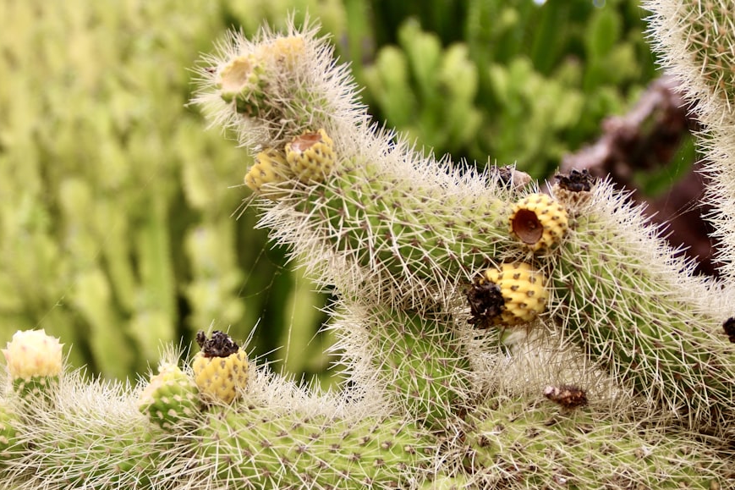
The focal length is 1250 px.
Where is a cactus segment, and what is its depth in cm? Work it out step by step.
Pixel: (311, 458)
Edge pixels: (200, 454), (423, 463)
Apparent span = sqrt((423 - 200)^2 + (463 - 454)^2) = 223 px
Real span: about 9.3 cm
Distance from the camera = focal length * real span / apparent span = 1250 * 9.3 / 223 = 52.1 cm
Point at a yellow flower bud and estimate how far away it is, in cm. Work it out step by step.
Pixel: (33, 359)
Edge pixels: (16, 389), (46, 334)
Apparent span = sqrt((46 - 16)^2 + (389 - 334)^2) = 63 px
Real span: about 2.8 cm
Distance from the camera = focal length * real span / apparent span = 1250 * 2.8 / 63 = 55.6 cm
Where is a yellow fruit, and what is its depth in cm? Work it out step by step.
Pixel: (507, 295)
Edge pixels: (471, 308), (544, 283)
Apparent span = sqrt((544 - 471)^2 + (308 - 283)^2) = 77 px
Real span: about 3.1 cm
Distance from the camera = focal length * real span / apparent span = 1250 * 3.1 / 77 = 50.3 cm
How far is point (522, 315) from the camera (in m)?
0.511
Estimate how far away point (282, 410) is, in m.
0.539
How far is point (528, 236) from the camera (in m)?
0.512
